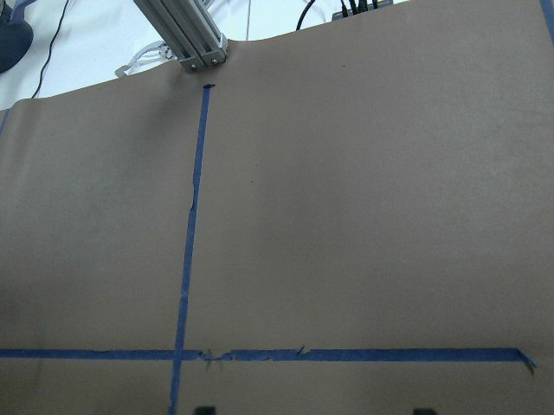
* **measured depth of point (338, 233) (cm):** 39.8
* **which nearer point (39, 143) or point (181, 306):** point (181, 306)
* **point (205, 251)/point (334, 294) farther from lens:** point (205, 251)
* **estimated depth of point (249, 296) (cm):** 40.5
* **Euclidean point (338, 233)–point (449, 340) (cm):** 13.5
* **Euclidean distance point (249, 296) to point (334, 294) (cm):** 8.7
* **point (449, 340) camera range (cm):** 32.9
